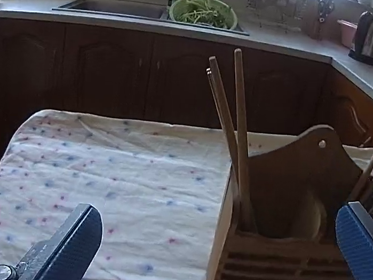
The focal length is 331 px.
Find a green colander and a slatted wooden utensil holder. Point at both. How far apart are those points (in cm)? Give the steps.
Green colander: pixel (203, 13), depth ≈ 142.1 cm
Slatted wooden utensil holder: pixel (285, 263), depth ≈ 24.7 cm
Difference across the image ≈ 58.8 cm
Depth difference = 142.1 - 24.7 = 117.4 cm
Distance = √(difference across the image² + depth difference²) = √(58.8² + 117.4²) = 131.3 cm
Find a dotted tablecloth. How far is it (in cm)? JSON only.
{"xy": [136, 183], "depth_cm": 43.6}
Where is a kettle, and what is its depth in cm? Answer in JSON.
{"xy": [369, 36], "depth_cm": 129.6}
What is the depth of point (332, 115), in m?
1.22
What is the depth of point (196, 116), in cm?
134.5
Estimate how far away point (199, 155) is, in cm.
52.3
